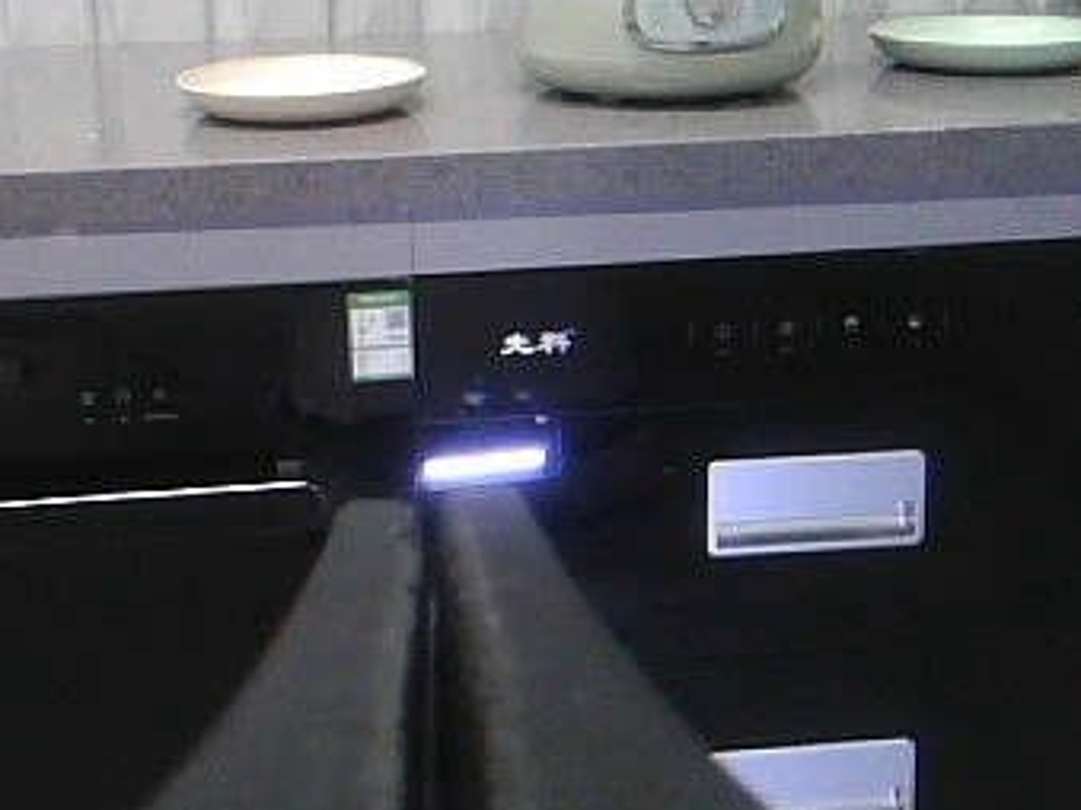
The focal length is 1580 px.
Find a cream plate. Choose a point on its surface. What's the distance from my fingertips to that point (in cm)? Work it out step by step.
Where the fingertips would meet: at (434, 595), depth ≈ 12.0 cm
Cream plate: at (349, 94), depth ≈ 117.5 cm
Ahead = object depth - fingertip depth = 117.5 - 12.0 = 105.5 cm
Right of the fingertips ≈ -6.1 cm
Down from the fingertips ≈ -11.0 cm
Distance = √(ahead² + right² + down²) = √(105.5² + (-6.1)² + (-11.0)²) = 106.2 cm
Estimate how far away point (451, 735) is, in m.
0.106
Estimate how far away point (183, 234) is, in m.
1.085
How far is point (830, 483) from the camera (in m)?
1.135
